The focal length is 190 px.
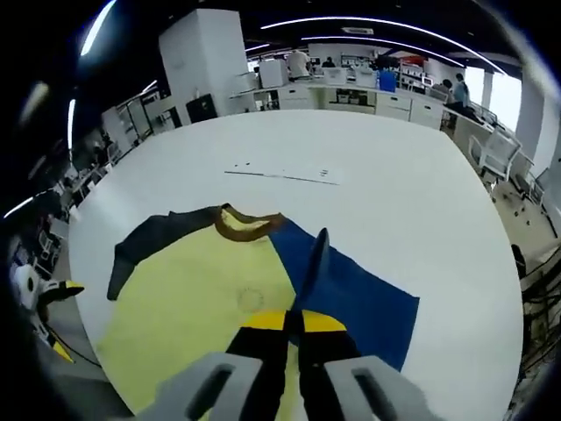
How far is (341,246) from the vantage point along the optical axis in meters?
0.260

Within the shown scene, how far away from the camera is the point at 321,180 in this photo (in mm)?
371

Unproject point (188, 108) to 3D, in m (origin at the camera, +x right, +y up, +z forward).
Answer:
(-1.484, 1.680, 1.975)

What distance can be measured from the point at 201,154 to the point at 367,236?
601mm

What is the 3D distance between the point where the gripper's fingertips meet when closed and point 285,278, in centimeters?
10.6

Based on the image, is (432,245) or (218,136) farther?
(218,136)

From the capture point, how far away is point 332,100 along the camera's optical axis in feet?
12.003

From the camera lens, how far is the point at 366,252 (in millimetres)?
246

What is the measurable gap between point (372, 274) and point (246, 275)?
17.1 cm

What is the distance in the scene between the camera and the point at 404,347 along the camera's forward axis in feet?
0.455

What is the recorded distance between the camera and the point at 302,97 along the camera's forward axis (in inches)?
70.36

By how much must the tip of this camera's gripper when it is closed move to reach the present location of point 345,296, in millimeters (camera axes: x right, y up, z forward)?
(52, -28, 66)

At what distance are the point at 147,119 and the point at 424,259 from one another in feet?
25.783

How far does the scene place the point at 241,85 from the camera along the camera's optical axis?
1.884 m

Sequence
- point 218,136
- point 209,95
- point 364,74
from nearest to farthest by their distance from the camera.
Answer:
point 218,136 → point 364,74 → point 209,95

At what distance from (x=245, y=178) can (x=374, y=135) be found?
445 mm

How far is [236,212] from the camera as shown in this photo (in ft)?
1.077

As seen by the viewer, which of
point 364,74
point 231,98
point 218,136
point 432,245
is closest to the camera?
point 432,245

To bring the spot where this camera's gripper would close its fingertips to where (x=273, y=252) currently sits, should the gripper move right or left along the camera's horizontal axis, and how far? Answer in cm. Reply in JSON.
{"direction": "left", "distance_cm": 3.6}

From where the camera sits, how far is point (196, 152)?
1.977 feet

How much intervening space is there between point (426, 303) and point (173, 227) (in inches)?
17.93

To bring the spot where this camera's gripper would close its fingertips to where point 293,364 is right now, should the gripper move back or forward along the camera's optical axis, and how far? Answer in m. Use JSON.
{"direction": "forward", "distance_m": 0.021}

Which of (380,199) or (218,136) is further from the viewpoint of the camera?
(218,136)

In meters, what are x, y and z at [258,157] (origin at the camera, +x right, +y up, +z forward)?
(-0.089, 0.184, 0.478)

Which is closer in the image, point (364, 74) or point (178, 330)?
point (178, 330)

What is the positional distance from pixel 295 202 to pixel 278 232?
81 mm

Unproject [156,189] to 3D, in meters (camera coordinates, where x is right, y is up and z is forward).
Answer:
(-0.425, 0.109, 0.465)
